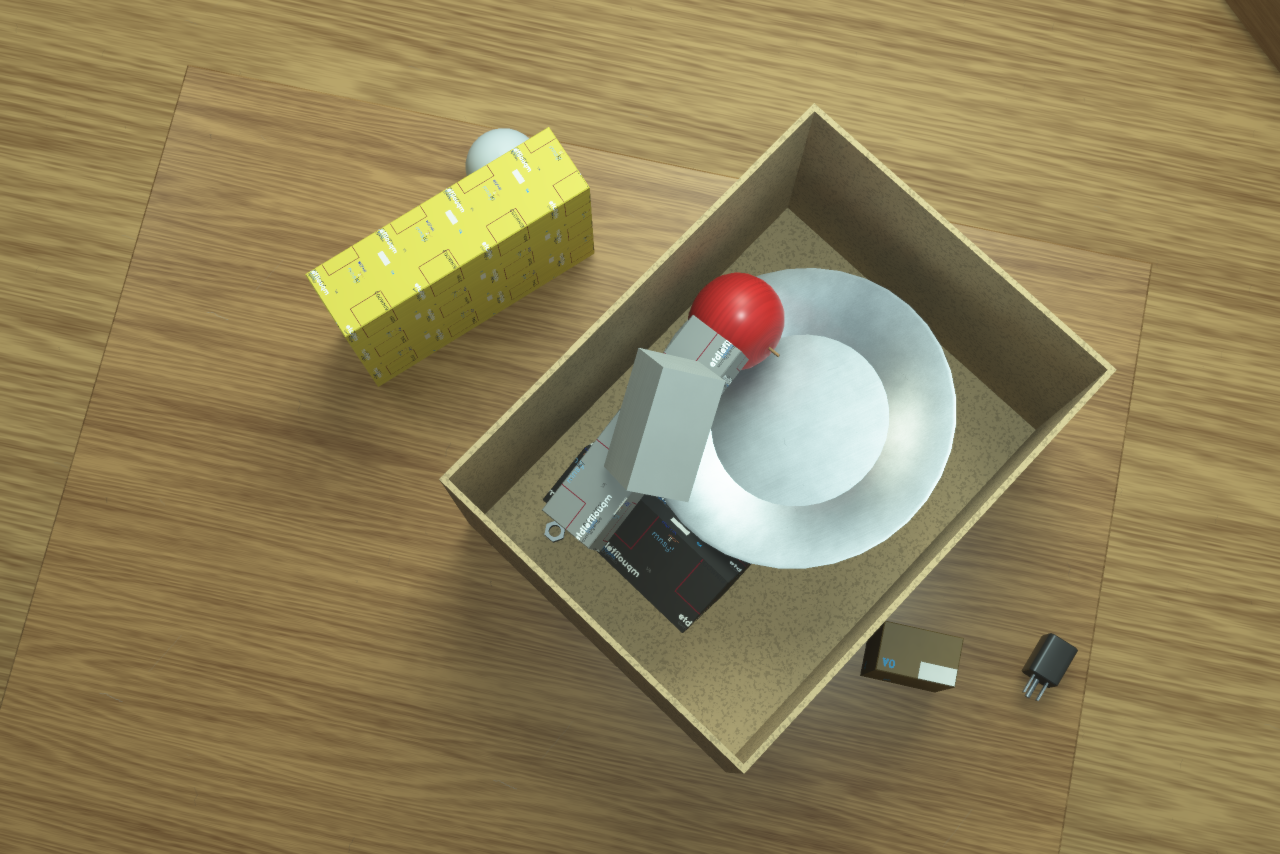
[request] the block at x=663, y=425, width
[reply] approximately 0.2 feet
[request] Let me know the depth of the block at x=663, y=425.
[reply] approximately 3.8 feet
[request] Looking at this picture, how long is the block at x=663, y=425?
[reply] approximately 0.3 feet
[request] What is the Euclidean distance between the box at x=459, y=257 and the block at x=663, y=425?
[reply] approximately 0.7 feet
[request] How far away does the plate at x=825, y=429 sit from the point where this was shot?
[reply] approximately 4.2 feet
